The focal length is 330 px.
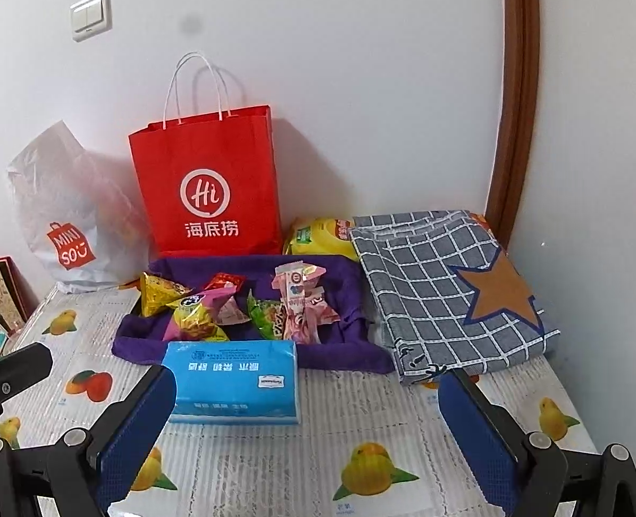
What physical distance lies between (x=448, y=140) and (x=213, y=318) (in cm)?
53.0

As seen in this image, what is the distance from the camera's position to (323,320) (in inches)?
17.46

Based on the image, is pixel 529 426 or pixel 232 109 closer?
pixel 529 426

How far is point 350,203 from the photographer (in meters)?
0.64

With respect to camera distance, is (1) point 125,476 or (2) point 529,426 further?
(2) point 529,426

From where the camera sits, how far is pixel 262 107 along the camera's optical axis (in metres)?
0.51

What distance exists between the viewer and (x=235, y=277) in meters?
0.51

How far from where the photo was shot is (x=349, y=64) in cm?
49.5

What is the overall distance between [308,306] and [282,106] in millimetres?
344

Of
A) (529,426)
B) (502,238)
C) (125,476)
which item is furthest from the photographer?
(502,238)

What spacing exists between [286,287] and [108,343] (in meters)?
0.29

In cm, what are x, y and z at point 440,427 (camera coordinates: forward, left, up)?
(31.0, -13.8, -18.5)

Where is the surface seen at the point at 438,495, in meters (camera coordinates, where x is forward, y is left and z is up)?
(0.240, -0.120, -0.226)

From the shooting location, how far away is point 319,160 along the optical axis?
0.59m

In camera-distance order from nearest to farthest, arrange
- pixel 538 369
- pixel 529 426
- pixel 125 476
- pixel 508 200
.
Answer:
pixel 125 476 < pixel 529 426 < pixel 538 369 < pixel 508 200

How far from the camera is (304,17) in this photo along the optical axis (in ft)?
1.45

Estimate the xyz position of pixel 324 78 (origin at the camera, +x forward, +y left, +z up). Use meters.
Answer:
(0.507, -0.013, 0.311)

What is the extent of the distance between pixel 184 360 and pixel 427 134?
0.56m

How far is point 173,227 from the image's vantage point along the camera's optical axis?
1.715 ft

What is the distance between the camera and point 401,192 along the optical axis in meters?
0.64

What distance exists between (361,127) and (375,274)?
0.28 m

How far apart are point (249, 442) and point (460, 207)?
0.61 metres

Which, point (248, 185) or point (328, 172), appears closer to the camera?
point (248, 185)
